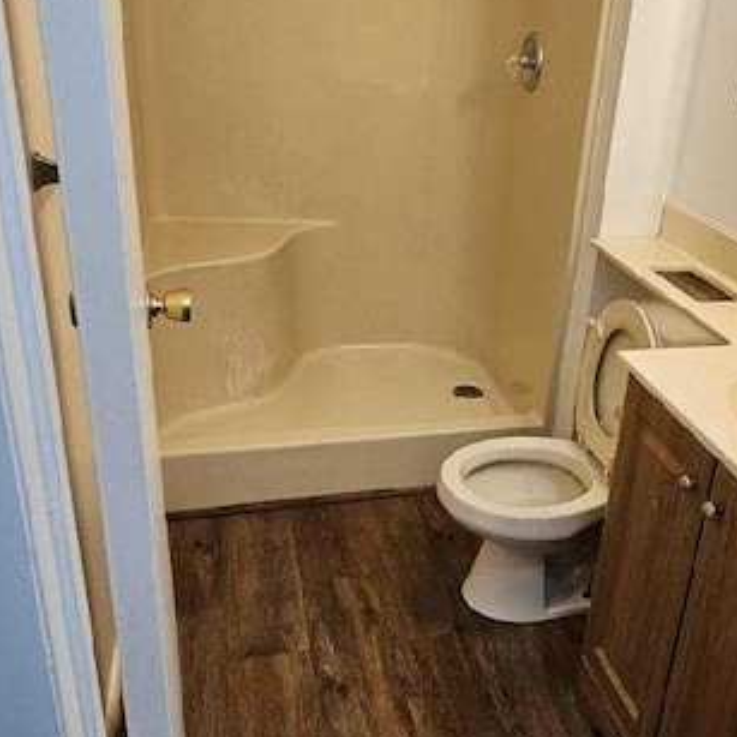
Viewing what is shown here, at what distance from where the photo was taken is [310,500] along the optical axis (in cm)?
246

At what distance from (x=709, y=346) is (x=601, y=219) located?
2.21 ft

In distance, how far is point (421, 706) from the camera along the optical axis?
5.78 ft

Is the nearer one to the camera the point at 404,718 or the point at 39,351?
the point at 39,351

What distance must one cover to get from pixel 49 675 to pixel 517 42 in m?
2.50

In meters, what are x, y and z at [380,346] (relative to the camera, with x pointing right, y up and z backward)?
(0.07, 0.08, -3.12)

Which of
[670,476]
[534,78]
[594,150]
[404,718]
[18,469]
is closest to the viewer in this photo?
[18,469]

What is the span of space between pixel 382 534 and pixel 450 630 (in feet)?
1.40

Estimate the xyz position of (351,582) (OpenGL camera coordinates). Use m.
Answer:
(-0.03, -0.55, -2.14)

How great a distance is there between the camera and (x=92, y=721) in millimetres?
735

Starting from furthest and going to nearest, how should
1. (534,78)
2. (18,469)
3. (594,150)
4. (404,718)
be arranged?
(534,78)
(594,150)
(404,718)
(18,469)

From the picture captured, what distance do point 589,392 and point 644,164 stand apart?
2.05 ft

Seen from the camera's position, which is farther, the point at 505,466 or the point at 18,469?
the point at 505,466

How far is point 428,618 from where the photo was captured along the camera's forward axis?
2.00m

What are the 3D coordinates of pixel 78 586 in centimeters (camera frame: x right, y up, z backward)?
(-22, -17, -68)

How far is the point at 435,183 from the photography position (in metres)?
2.95

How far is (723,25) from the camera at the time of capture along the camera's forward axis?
1817 mm

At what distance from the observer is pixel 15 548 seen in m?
0.61

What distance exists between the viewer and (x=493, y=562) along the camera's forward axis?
2.00 m

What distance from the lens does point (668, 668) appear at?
53.0 inches

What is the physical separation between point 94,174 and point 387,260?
95.6 inches

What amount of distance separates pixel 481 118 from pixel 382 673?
1912mm

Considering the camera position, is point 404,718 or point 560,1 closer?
point 404,718
